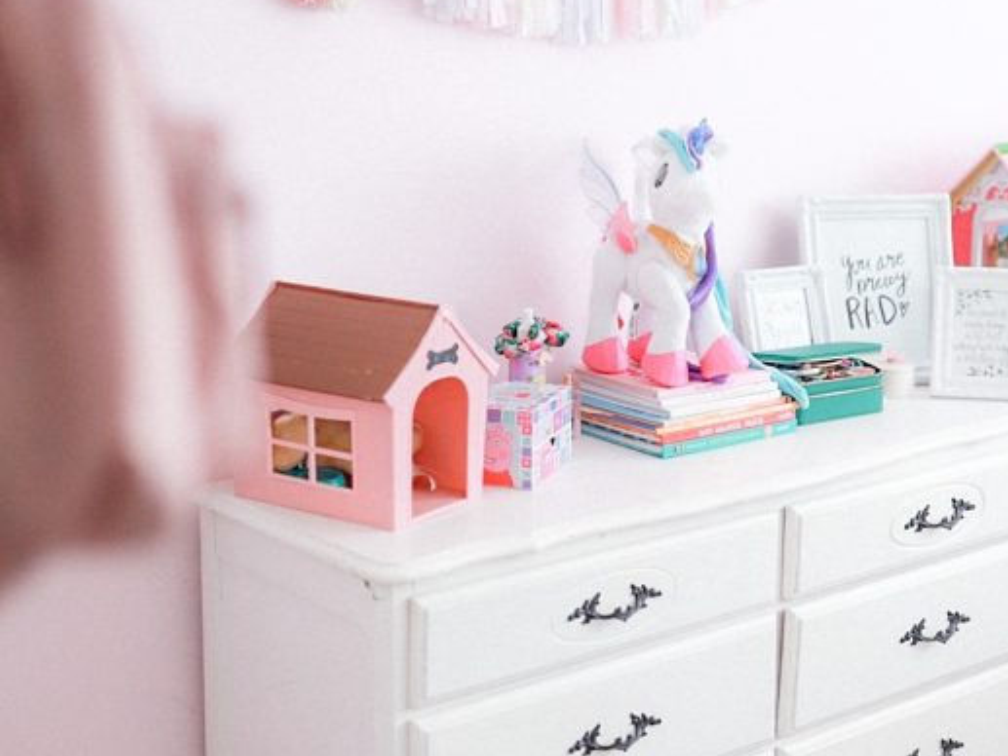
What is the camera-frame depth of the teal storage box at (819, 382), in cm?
267.8
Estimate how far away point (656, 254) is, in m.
2.506
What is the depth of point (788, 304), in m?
2.836
